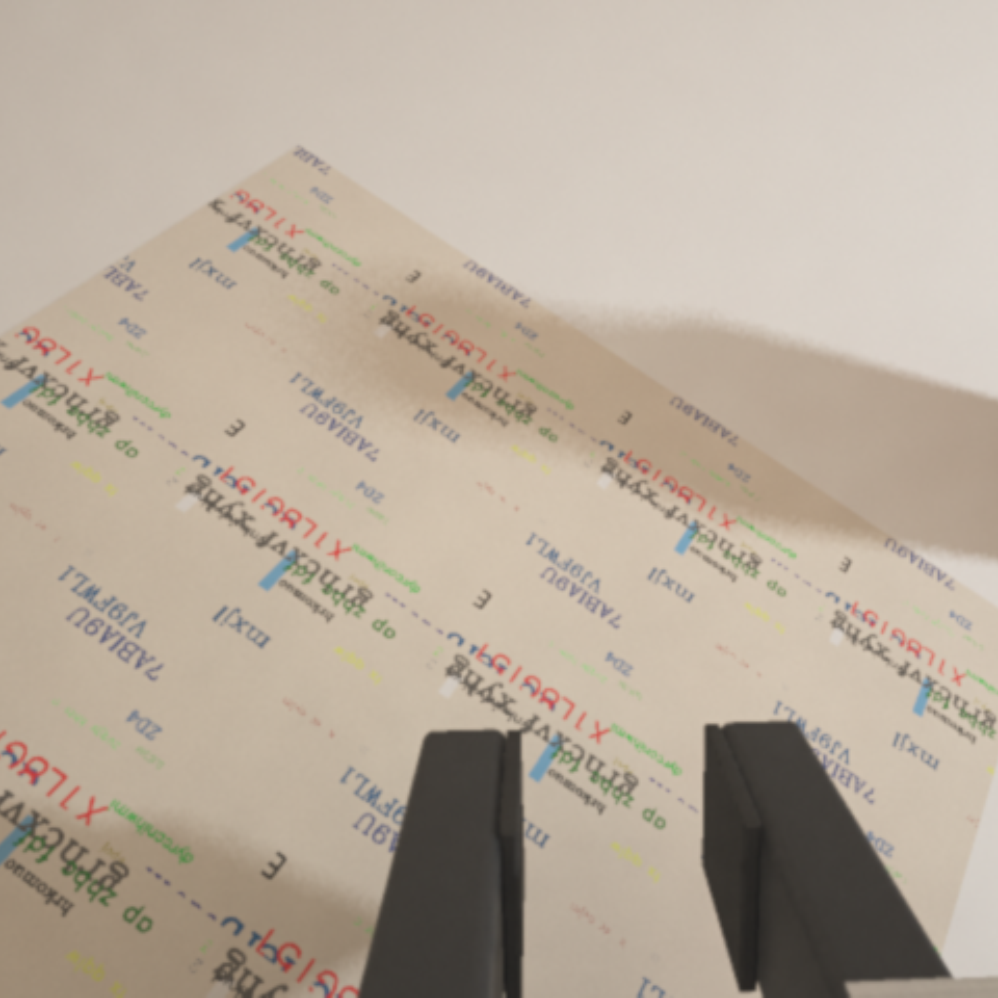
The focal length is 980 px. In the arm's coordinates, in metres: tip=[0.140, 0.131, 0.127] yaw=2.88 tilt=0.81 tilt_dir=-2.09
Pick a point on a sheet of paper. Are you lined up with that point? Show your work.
Sheet of paper: pixel (263, 626)
Going straight down, the gripper lands at: (561, 845)
Gap right in the image ≈ -0.054 m
Gap up in the image ≈ 0.035 m
Image right, in the arm's axes = (cos(yaw), sin(yaw)) = (cos(2.88), sin(2.88)) = (-0.966, 0.259)
Image up, in the arm's axes = (-sin(yaw), cos(yaw)) = (-0.259, -0.966)
Move = gap right × image right + gap up × image up = -0.054 × (-0.966, 0.259) + 0.035 × (-0.259, -0.966) = (0.043, -0.048) m
Goal = tip + move = (0.140, 0.131) + (0.043, -0.048) = (0.183, 0.083) m
Length of the move = √(0.043² + (-0.048)²) = 0.064 m
Lined up (within 0.02 m)? 0.064 ≥ 0.02, so no
